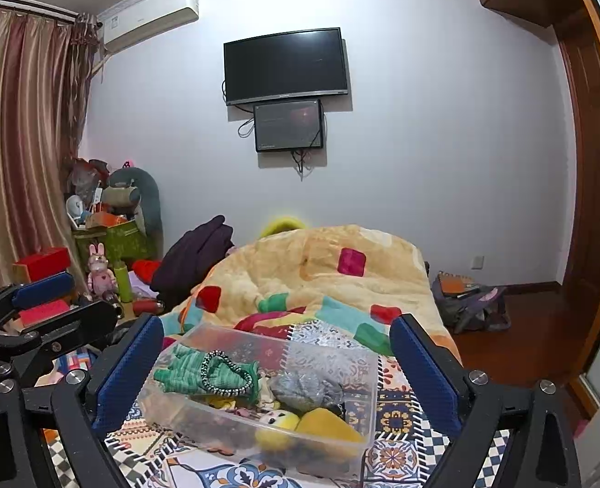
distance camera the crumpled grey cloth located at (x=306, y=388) 0.27 m
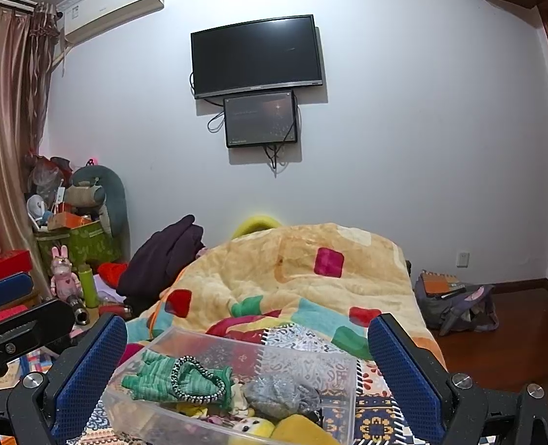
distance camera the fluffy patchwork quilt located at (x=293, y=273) 0.86 m
